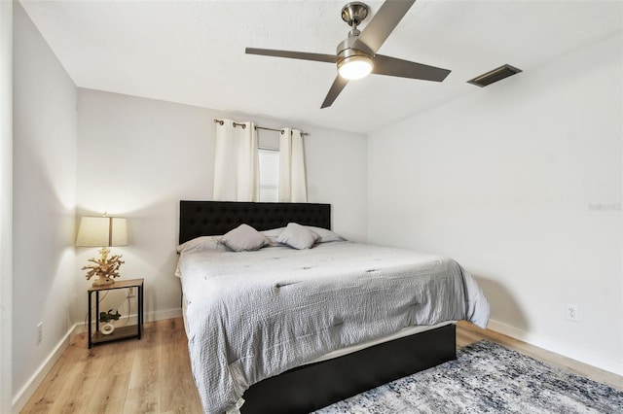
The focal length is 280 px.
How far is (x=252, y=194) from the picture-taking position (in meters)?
3.56

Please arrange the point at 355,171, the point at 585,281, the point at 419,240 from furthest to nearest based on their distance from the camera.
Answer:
the point at 355,171 → the point at 419,240 → the point at 585,281

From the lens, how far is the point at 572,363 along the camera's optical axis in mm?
2111

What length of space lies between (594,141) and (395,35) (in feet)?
5.74

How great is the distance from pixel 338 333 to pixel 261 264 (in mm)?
785

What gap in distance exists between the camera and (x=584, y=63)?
219cm

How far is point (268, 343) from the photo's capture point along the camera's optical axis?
1393 mm

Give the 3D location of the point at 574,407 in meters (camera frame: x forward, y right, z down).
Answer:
(1.60, 1.53, 1.17)

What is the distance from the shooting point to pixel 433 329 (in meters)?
2.01

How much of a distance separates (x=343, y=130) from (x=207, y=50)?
2.54 m

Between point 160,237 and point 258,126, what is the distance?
1816 millimetres

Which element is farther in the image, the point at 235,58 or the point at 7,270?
the point at 235,58

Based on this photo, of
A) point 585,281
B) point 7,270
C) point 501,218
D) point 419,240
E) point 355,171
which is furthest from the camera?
point 355,171

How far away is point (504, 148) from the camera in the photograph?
2684 mm

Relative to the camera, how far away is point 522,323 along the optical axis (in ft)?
8.32

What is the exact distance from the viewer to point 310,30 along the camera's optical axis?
192 cm

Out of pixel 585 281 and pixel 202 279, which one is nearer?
pixel 202 279

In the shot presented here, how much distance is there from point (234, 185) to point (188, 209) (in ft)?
2.06

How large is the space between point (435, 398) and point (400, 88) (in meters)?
2.71

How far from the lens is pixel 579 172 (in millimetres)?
2197

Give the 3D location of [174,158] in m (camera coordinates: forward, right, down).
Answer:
(3.19, -1.58, -0.56)

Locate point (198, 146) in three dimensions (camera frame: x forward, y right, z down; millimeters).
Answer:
(3318, -1367, -733)

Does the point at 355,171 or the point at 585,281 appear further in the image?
the point at 355,171
